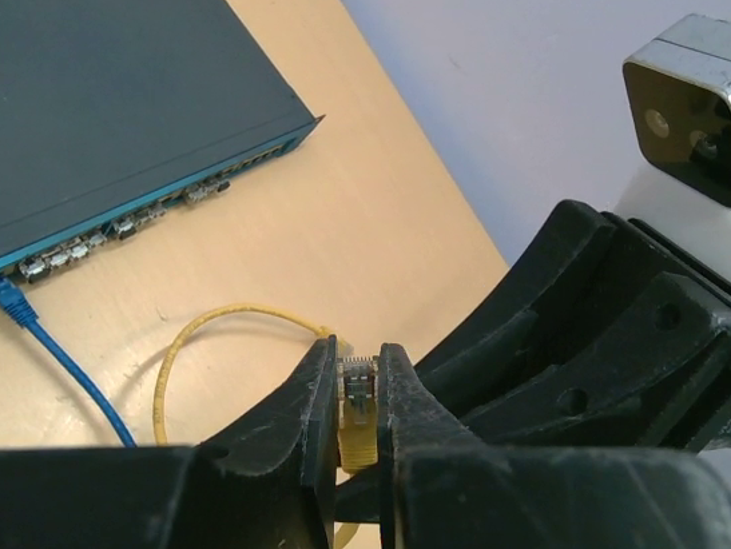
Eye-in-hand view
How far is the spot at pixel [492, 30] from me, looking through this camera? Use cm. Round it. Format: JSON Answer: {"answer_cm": 64}
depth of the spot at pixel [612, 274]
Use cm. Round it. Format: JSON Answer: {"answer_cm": 16}
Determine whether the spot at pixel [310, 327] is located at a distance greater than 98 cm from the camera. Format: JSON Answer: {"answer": false}
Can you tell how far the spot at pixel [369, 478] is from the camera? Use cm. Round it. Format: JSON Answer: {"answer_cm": 15}
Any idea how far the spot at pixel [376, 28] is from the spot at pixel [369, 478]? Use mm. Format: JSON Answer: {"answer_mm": 707}
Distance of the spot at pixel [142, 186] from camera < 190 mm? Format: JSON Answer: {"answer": false}
